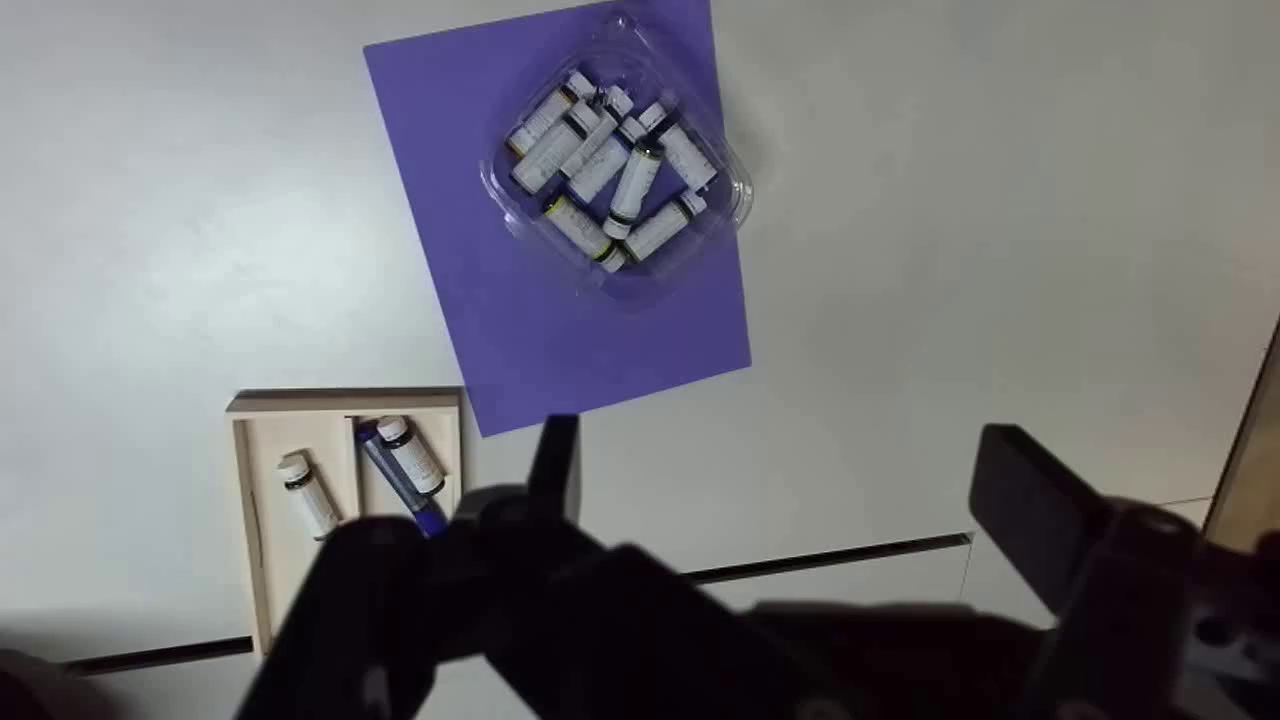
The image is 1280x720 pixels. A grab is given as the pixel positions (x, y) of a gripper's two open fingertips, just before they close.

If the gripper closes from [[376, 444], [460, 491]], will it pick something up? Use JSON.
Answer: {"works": false, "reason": "too_narrow"}

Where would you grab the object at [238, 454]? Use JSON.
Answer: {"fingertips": [[356, 462], [432, 417]]}

